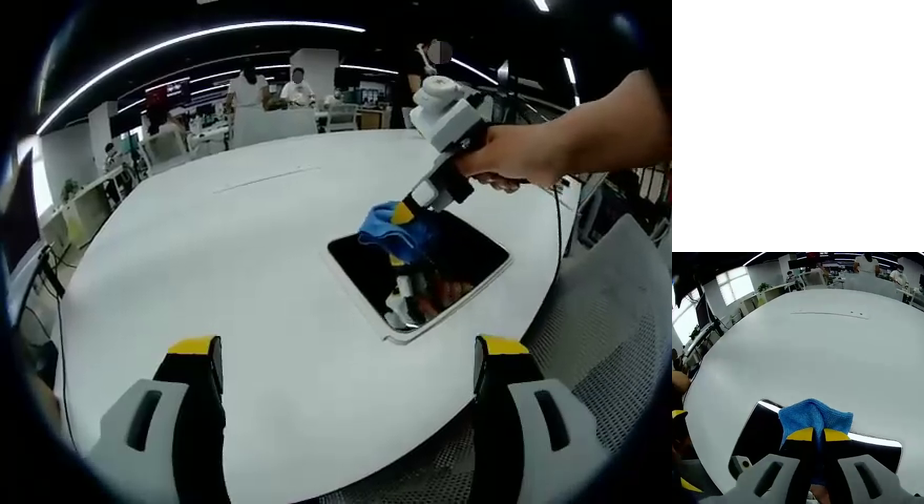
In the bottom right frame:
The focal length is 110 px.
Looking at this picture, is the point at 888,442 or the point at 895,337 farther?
the point at 895,337

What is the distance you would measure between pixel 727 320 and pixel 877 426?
189.66 inches

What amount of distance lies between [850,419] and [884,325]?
12.85 inches

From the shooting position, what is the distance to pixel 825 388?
168 mm

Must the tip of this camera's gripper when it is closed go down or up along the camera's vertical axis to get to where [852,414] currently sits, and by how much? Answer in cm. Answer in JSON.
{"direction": "up", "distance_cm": 1.8}

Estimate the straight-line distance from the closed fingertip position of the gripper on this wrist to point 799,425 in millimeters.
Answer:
27

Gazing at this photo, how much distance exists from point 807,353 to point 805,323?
0.146 meters

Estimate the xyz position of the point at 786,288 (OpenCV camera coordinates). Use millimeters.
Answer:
(-524, -3076, 2858)

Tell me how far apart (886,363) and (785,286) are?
414.9cm

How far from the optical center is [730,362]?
0.961 ft

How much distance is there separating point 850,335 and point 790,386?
18.8cm

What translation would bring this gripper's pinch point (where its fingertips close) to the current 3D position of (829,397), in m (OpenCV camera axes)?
(0.018, -0.028, 0.032)

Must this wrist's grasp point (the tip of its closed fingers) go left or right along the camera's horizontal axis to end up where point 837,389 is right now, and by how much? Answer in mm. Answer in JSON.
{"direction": "right", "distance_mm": 33}

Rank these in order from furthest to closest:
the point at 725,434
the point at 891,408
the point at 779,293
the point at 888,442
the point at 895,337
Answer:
the point at 779,293 > the point at 895,337 > the point at 725,434 > the point at 891,408 > the point at 888,442

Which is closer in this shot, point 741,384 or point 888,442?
point 888,442

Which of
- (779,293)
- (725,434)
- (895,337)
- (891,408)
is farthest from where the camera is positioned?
(779,293)

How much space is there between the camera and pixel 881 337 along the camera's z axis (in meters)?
0.207

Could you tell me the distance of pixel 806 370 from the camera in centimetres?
19.8

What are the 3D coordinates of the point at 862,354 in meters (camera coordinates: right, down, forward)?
(0.127, -0.047, 0.189)

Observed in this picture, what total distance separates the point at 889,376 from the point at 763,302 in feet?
12.647

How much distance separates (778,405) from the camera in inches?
6.51

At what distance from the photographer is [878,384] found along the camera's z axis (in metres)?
0.145

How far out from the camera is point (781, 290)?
9.602 ft

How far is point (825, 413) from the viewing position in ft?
0.351

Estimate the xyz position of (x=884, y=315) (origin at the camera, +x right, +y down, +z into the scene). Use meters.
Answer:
(0.328, -0.254, 0.282)

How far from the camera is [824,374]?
0.600ft

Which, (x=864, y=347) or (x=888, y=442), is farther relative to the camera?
(x=864, y=347)
